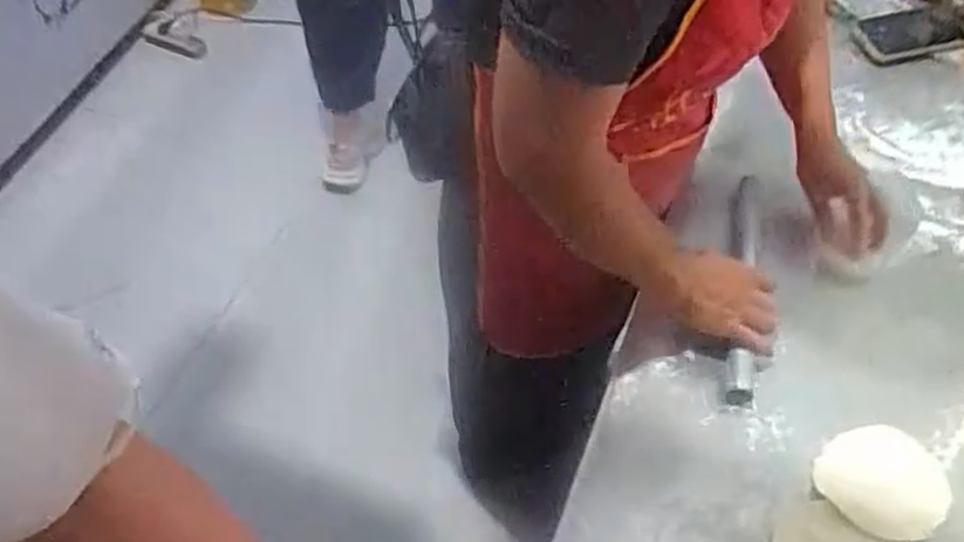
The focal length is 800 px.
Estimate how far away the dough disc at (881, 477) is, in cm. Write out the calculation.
Endpoints: (831, 438), (935, 532)
Physical span ≈ 13.2 cm
Apparent span = sqrt((935 - 831)^2 + (532 - 438)^2) = 140 px
Depth = focal length * physical span / apparent span = 800 * 13.2 / 140 = 75.4 cm
